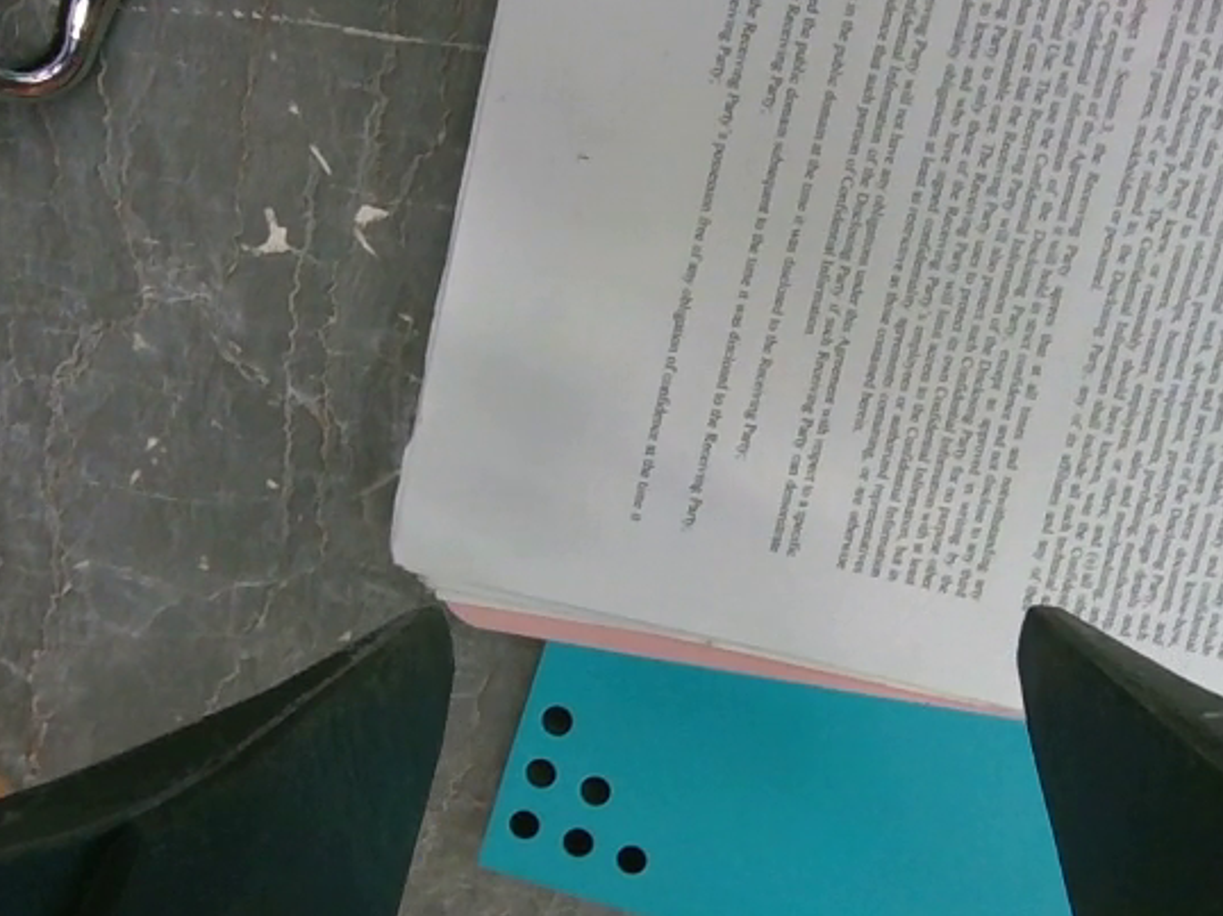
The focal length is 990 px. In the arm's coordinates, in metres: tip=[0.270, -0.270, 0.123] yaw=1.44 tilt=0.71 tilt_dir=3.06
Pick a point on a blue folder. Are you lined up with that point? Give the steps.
Blue folder: pixel (794, 819)
Where the gripper would land, going straight down: (755, 513)
Error right in the picture ≈ 0.011 m
Error up in the picture ≈ -0.082 m
Picture right, in the arm's axes = (cos(yaw), sin(yaw)) = (cos(1.44), sin(1.44)) = (0.130, 0.991)
Picture up, in the arm's axes = (-sin(yaw), cos(yaw)) = (-0.991, 0.130)
Move = error right × picture right + error up × picture up = 0.011 × (0.130, 0.991) + (-0.082) × (-0.991, 0.130) = (0.083, 0.000) m
New position = tip + move = (0.270, -0.270) + (0.083, 0.000) = (0.353, -0.270) m
Distance to move = √(0.083² + 0.000²) = 0.083 m
Lined up (within 0.02 m)? 0.083 ≥ 0.02, so no
